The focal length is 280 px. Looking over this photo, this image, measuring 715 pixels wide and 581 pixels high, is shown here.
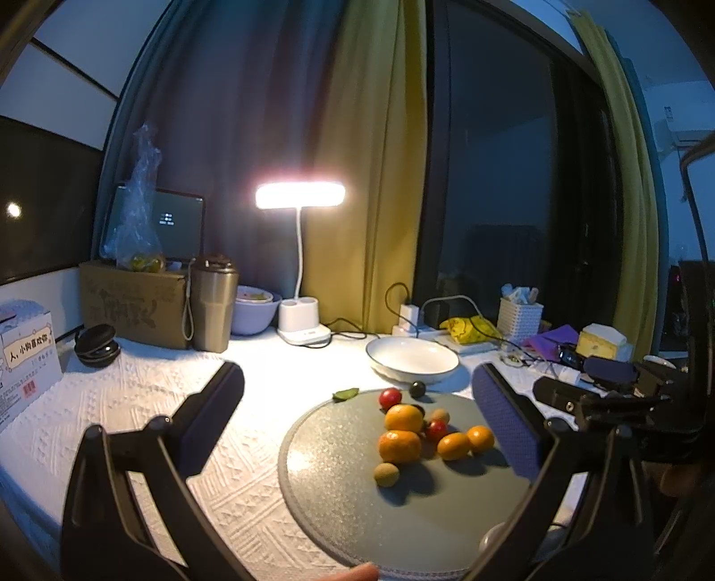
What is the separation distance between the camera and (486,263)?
32.02 inches

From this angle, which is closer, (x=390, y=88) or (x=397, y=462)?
(x=397, y=462)

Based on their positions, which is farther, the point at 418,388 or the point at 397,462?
the point at 418,388

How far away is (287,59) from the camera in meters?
0.477

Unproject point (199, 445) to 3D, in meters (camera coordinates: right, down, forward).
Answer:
(-0.049, 0.049, 0.065)

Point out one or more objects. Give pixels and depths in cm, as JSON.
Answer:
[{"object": "empty white bowl", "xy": [412, 360], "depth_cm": 51.9}, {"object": "round grey mat", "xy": [349, 483], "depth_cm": 21.0}]

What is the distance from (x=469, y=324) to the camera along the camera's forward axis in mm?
594

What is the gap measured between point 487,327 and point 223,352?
1.889 ft

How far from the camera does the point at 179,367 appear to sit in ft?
1.165

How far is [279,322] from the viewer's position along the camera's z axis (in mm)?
586

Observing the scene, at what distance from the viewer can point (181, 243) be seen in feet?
1.661

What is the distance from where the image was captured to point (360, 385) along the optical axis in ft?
1.369

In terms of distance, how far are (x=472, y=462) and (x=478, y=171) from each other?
79.3 centimetres

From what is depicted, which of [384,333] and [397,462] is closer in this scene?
[397,462]

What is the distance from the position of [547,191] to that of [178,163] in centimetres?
129.3

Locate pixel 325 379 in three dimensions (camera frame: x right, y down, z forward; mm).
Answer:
(-48, 147, 424)

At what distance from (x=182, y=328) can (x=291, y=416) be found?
23.4cm

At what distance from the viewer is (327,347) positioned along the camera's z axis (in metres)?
0.556
